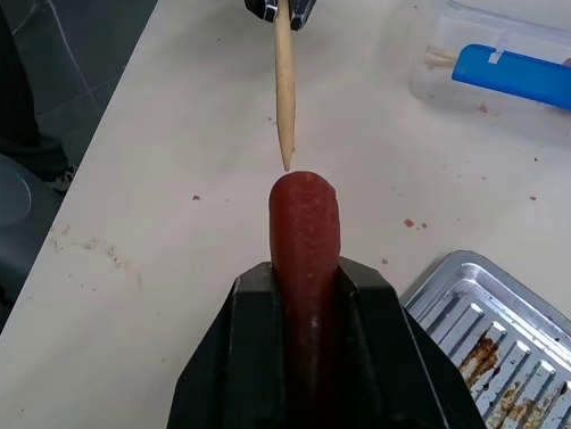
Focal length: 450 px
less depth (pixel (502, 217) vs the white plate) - No white plate visible.
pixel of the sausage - (304, 224)
